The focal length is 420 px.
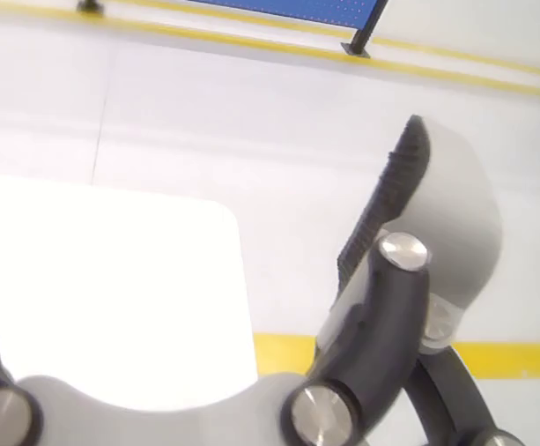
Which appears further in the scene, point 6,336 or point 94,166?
point 94,166

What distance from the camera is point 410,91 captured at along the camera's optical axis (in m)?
2.128

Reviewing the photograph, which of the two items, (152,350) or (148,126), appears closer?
(152,350)

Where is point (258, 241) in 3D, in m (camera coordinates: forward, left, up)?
(1.312, 0.033, -0.052)

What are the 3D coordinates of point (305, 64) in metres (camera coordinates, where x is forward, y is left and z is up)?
(2.013, -0.185, 0.753)

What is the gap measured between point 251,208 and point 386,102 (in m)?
0.999

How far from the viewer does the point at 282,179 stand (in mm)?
1498

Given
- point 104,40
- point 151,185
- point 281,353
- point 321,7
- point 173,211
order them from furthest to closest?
1. point 321,7
2. point 104,40
3. point 151,185
4. point 281,353
5. point 173,211

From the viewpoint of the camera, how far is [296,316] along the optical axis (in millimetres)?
1209

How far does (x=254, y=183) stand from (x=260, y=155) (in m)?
0.147

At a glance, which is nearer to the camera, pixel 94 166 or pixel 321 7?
pixel 94 166

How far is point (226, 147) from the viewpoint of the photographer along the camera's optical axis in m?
1.508

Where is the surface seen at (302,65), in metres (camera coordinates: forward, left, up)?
(1.993, -0.171, 0.742)

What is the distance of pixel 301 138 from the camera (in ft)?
5.474

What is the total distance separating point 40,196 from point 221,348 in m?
0.241

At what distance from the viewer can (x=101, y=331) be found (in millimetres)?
376

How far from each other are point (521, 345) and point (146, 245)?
1307 mm

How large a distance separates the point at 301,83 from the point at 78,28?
3.430 feet

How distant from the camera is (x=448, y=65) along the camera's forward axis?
7.993 feet

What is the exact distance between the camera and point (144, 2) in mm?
1878

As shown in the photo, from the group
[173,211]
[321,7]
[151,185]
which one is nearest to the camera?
[173,211]

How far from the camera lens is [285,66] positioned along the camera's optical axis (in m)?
1.953

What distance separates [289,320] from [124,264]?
32.51 inches
